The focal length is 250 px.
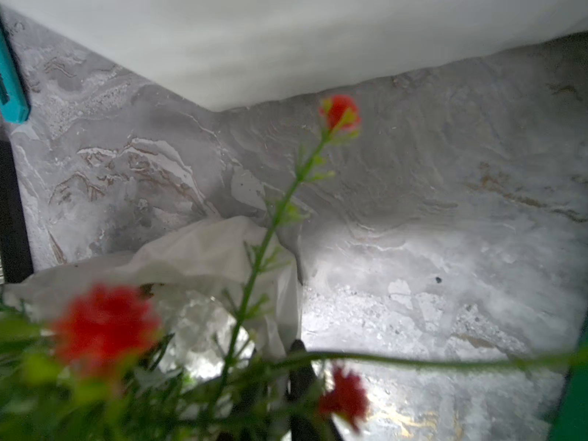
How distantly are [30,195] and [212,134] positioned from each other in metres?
0.182

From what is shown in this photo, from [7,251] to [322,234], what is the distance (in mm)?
283

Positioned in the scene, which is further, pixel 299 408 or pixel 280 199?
pixel 280 199

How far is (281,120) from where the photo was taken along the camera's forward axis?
0.154 meters

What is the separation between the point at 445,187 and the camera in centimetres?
13.8

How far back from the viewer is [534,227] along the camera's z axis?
0.429ft

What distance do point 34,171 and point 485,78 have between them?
33.2cm

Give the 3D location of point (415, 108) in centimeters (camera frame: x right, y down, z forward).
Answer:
(6.7, -5.8, 13.8)

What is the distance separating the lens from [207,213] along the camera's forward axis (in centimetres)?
16.9

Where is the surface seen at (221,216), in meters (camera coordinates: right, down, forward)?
(-0.050, -0.003, 0.166)

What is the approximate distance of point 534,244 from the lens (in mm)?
131

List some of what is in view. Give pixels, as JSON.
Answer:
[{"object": "white pot", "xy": [205, 248]}]

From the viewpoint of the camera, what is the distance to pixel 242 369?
75 millimetres

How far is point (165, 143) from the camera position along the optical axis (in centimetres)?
17.2

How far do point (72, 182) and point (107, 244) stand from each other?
5.8cm

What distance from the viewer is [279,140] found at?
15.5 centimetres

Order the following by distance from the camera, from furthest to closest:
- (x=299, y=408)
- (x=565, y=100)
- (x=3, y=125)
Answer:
1. (x=3, y=125)
2. (x=565, y=100)
3. (x=299, y=408)

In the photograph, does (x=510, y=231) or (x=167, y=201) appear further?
(x=167, y=201)
